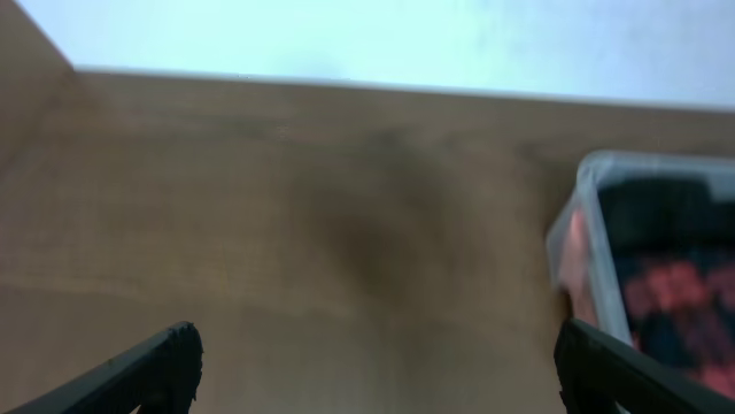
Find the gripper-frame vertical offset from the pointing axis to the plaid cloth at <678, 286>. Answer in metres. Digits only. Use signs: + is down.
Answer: 0.114
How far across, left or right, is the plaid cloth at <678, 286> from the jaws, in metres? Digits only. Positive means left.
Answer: -0.246
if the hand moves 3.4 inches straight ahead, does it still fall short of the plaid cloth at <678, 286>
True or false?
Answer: true
